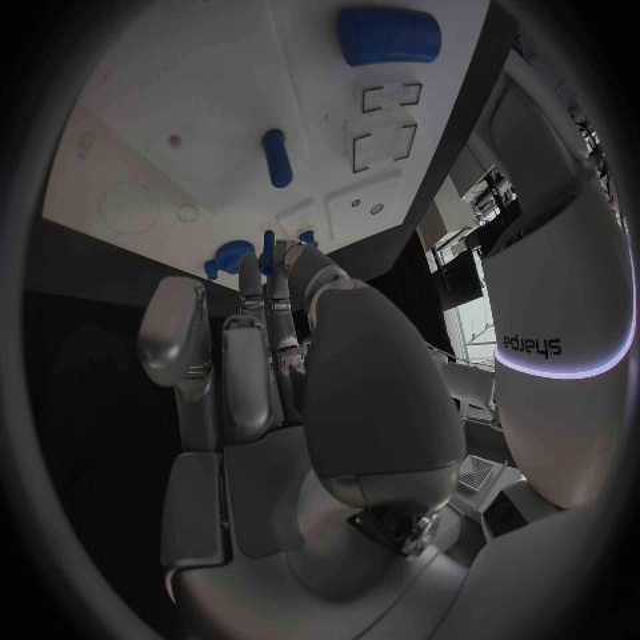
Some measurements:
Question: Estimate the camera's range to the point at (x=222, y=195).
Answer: around 5.4 inches

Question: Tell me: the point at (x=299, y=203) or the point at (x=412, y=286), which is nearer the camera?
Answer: the point at (x=299, y=203)

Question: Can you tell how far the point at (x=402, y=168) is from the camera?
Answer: around 7.5 inches

